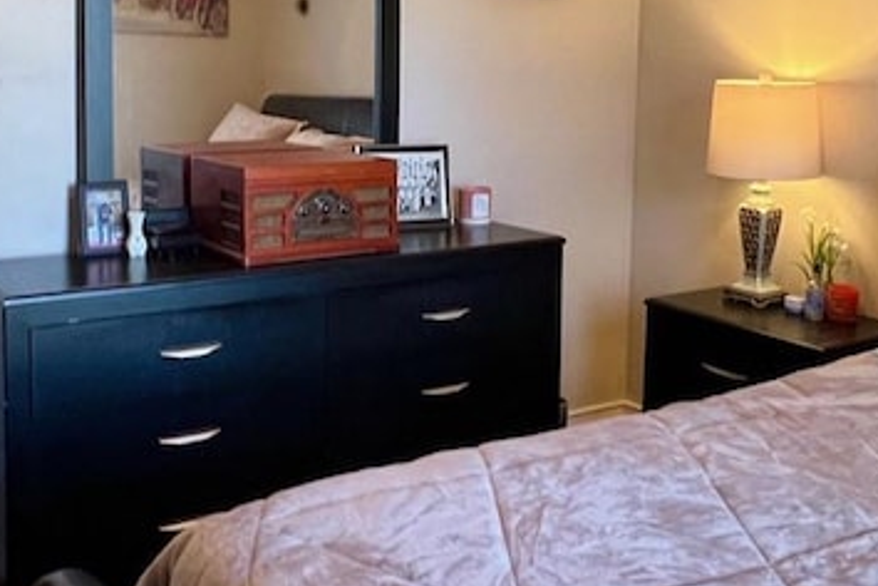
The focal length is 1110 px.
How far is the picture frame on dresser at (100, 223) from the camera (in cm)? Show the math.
Endpoints: (100, 181), (100, 256)
Physical size: about 19.3 cm
Apparent size = 256 - 181 = 75 px
Depth = focal length * physical size / apparent size = 1110 * 19.3 / 75 = 285.6 cm
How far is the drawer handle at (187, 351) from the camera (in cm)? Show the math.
Endpoints: (159, 356), (222, 346)
Physical size: about 14.9 cm
Apparent size = sqrt((222 - 159)^2 + (356 - 346)^2) = 64 px
Depth = focal length * physical size / apparent size = 1110 * 14.9 / 64 = 258.4 cm
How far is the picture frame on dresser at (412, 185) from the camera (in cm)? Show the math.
Endpoints: (358, 151), (448, 151)
Physical size: about 27.5 cm
Apparent size = 448 - 358 = 90 px
Depth = focal length * physical size / apparent size = 1110 * 27.5 / 90 = 339.2 cm
